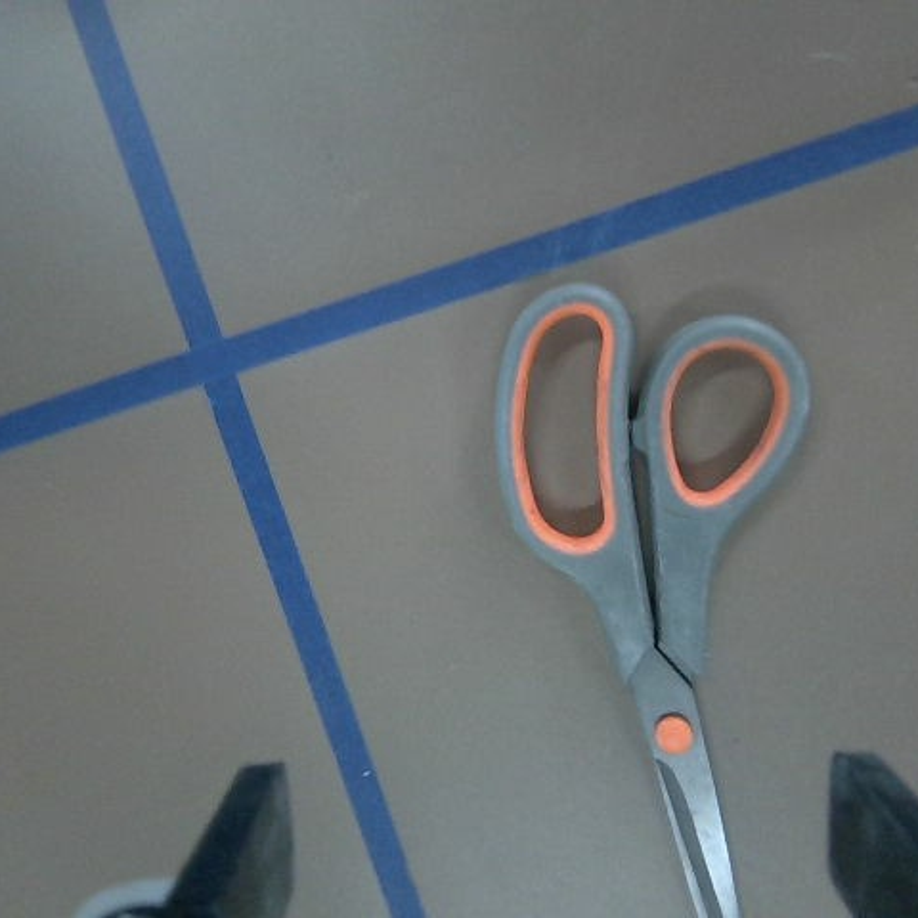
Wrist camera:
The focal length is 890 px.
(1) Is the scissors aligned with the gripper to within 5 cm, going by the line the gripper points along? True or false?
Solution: True
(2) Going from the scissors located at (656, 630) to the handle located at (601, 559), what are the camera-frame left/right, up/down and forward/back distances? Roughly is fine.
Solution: 2 cm left, then 2 cm up, then 1 cm back
